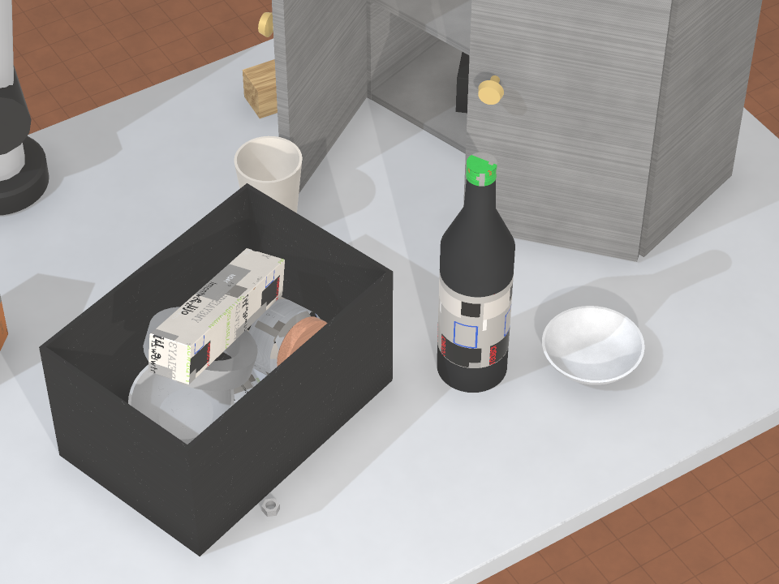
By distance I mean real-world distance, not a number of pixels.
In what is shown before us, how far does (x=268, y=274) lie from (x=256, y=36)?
1874mm

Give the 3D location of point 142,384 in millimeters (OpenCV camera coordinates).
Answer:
(-247, 93, 2023)

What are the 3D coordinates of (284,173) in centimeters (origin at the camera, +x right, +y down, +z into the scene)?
(-11.9, -13.4, 229.3)

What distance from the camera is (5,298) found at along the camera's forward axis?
7.374 ft

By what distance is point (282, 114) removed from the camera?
2.252 metres

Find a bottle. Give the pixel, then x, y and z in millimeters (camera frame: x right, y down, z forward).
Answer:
(475, 286), at (87, -5, 2035)

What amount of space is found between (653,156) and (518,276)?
21.1 centimetres

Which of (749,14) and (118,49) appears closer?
(749,14)

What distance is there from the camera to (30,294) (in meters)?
2.253

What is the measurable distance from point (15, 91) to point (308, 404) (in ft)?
1.706

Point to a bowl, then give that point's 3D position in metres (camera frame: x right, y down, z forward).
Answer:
(593, 345), at (0.222, 0.058, 2.197)

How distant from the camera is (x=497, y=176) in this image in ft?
7.371

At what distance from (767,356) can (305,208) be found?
1.822 feet

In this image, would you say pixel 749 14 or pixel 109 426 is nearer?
pixel 109 426

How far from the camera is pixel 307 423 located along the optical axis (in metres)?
2.056

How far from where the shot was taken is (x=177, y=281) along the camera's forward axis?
2106 millimetres

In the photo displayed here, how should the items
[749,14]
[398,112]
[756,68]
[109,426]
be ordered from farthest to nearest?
[756,68]
[398,112]
[749,14]
[109,426]

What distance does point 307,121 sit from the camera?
7.572ft

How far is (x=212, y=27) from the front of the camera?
152.30 inches
